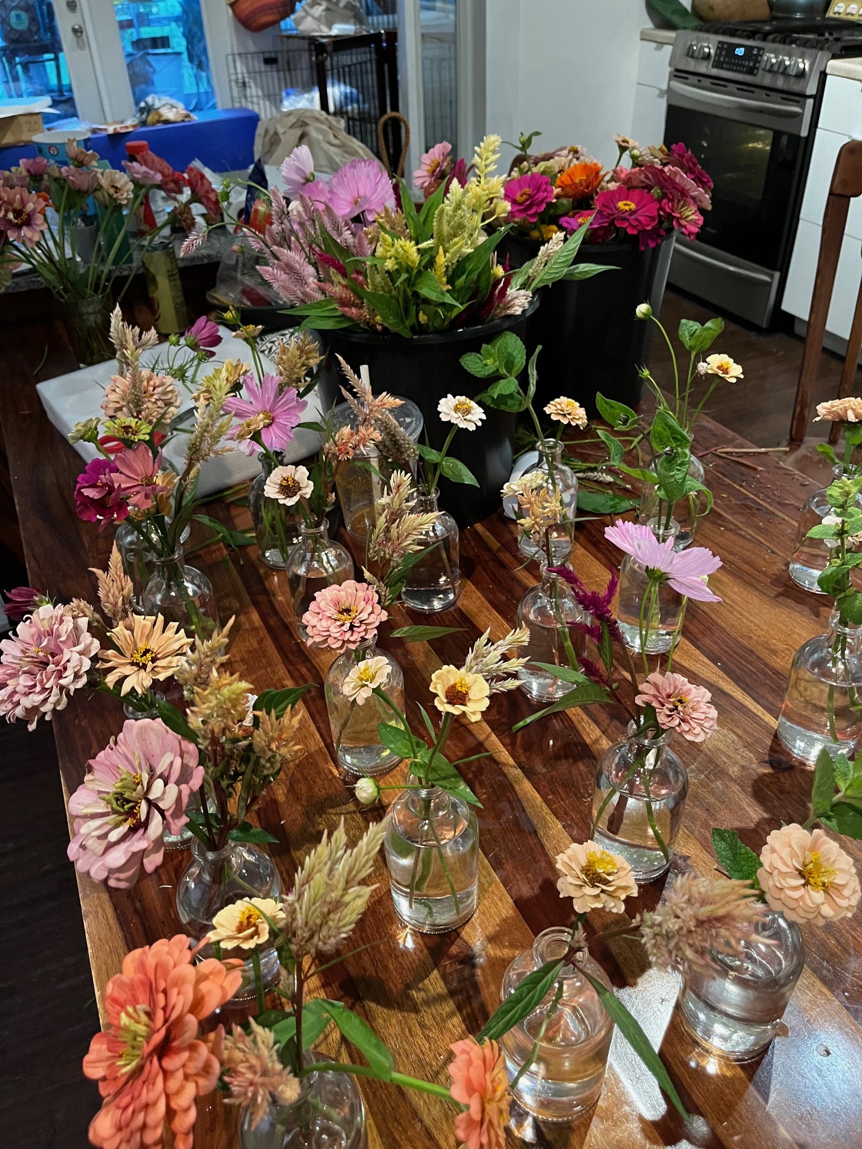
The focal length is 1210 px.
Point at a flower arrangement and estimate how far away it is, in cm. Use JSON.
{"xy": [607, 194], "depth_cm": 183.6}
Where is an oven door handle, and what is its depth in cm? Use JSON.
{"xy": [735, 101], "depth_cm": 450.7}
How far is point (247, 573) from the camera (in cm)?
176.8
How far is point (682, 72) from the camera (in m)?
4.858
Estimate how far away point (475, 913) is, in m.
1.259
